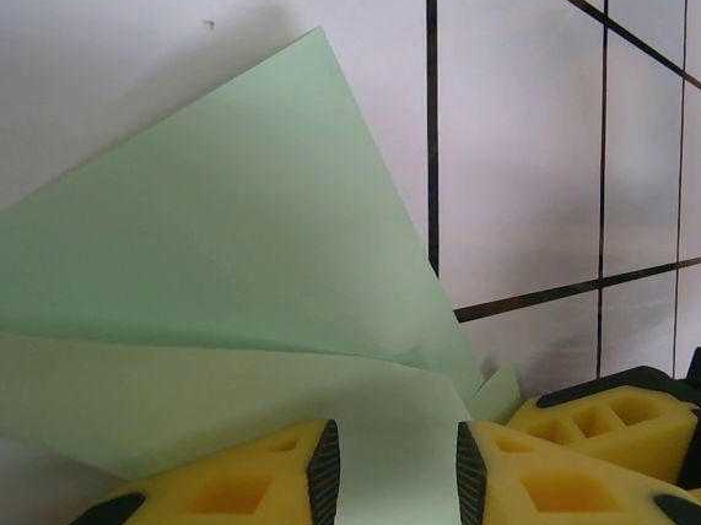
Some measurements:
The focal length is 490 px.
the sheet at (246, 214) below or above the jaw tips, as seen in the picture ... above
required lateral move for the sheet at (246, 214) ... left
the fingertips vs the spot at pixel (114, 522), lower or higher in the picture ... higher
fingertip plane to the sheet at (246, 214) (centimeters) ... 1.2
